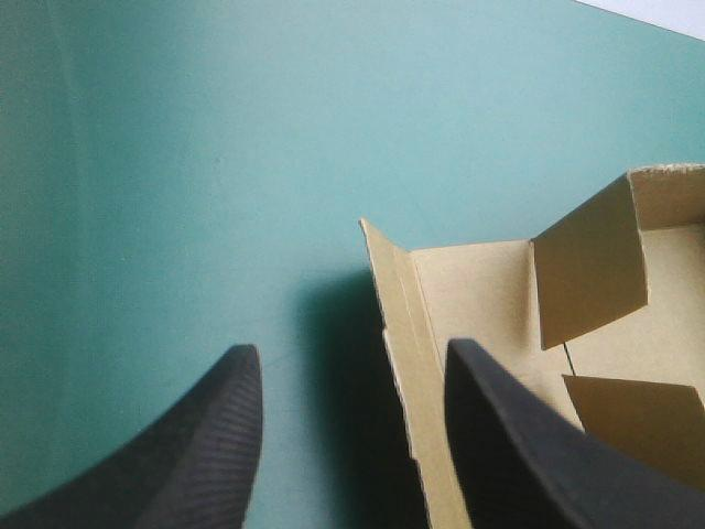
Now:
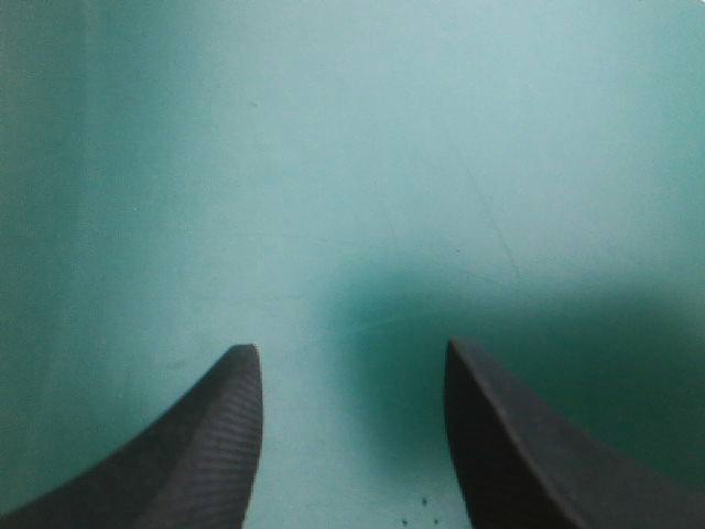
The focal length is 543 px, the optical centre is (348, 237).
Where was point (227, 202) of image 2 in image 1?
[201, 244]
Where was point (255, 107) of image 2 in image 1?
[219, 163]
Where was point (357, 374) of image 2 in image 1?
[323, 378]
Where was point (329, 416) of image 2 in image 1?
[301, 416]
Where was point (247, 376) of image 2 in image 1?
on the gripper
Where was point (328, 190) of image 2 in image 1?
[288, 225]
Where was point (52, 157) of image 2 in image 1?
[52, 222]
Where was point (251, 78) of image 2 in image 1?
[215, 139]
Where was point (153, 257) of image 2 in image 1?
[141, 296]
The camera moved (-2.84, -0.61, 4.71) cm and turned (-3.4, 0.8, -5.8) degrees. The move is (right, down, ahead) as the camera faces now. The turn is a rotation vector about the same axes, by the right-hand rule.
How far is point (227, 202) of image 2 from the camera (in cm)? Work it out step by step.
In image 1: (201, 244)
Lens distortion: small
With the camera's turn undone = (201, 244) rotated by (3.4, -0.8, 5.8) degrees = (194, 196)
Disparity in x = 194 − 227 = -33 px
Pixels from centre = 194 − 348 = -154 px
Depth = (focal length × move right − pixels from centre × move ahead) / disparity = (543 × (-2.84) − (-154) × 4.71) / (-33) = (-1542.12 − (-725.34)) / (-33) = -816.78 / (-33) = 24.8 cm
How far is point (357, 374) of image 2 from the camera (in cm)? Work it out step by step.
In image 1: (323, 378)
Lens distortion: small
With the camera's turn undone = (323, 378) rotated by (3.4, -0.8, 5.8) degrees = (303, 341)
Disparity in x = 303 − 357 = -54 px
Pixels from centre = 303 − 348 = -45 px
Depth = (focal length × move right − pixels from centre × move ahead) / disparity = (543 × (-2.84) − (-45) × 4.71) / (-54) = (-1542.12 − (-211.95)) / (-54) = -1330.17 / (-54) = 24.6 cm
